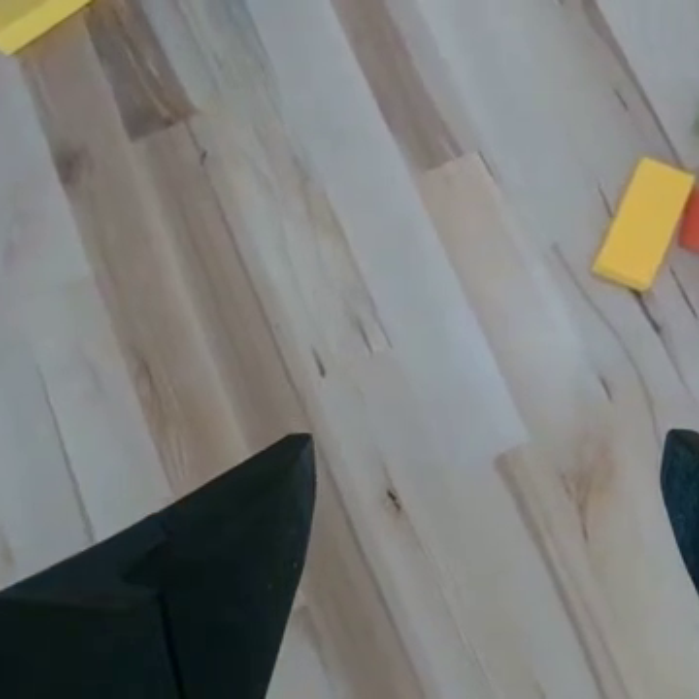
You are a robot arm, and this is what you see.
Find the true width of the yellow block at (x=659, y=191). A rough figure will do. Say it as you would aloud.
Twenty-nine millimetres

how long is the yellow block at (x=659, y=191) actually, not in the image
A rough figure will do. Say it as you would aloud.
Sixty-three millimetres

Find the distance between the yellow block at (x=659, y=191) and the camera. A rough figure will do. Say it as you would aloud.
Three hundred nine millimetres

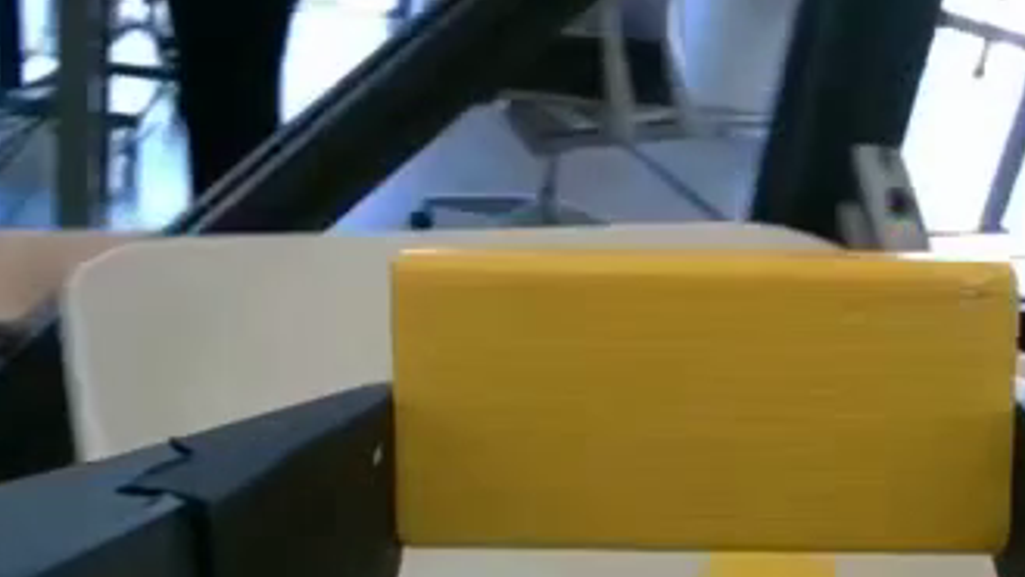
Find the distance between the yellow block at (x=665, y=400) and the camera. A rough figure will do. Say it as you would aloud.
Ninety-five millimetres

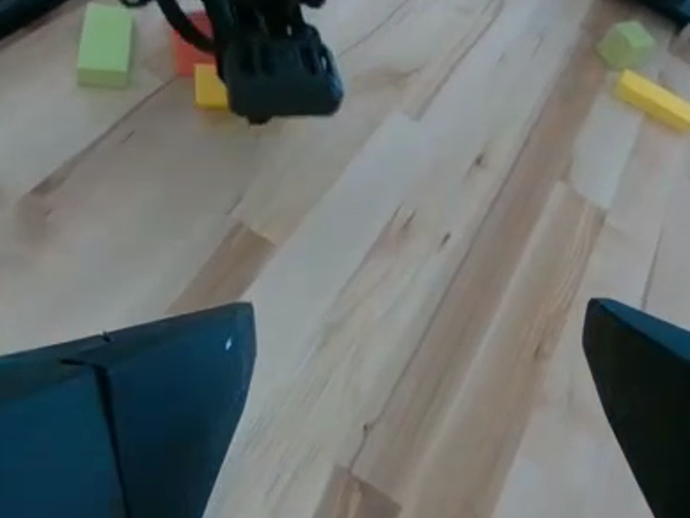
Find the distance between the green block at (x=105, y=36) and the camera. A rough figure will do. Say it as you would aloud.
Three hundred seventy millimetres

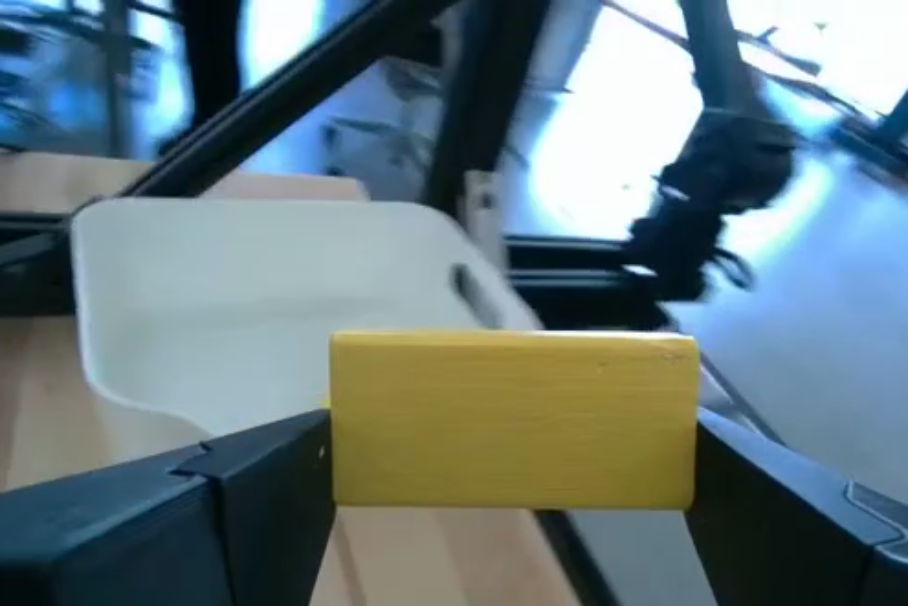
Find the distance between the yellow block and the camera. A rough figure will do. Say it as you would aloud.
Ninety-three millimetres

